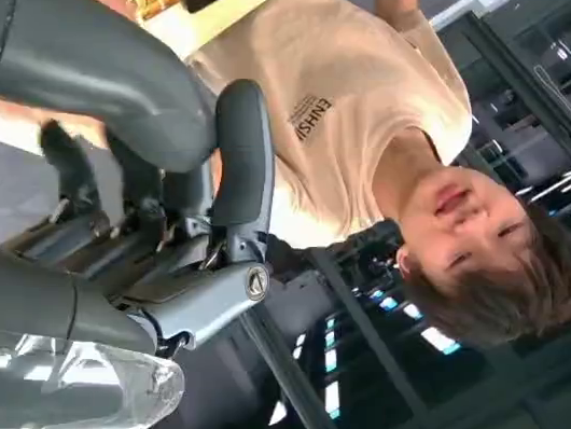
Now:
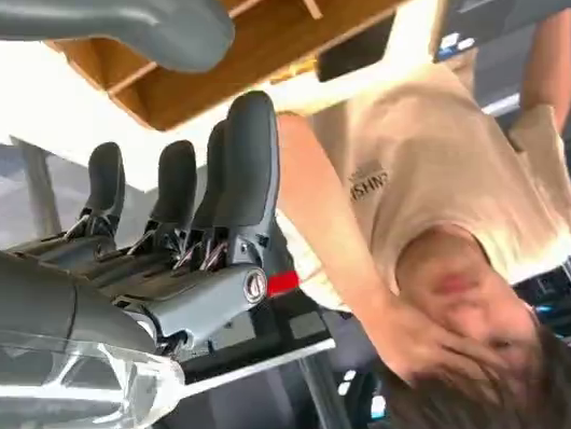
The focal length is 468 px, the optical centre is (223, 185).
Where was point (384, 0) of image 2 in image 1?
out of view
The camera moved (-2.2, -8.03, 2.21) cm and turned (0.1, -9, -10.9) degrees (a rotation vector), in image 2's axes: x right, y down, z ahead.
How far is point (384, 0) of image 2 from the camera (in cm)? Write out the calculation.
In image 1: out of view, so can't triangulate
Depth by eye ≈ 19.9 cm
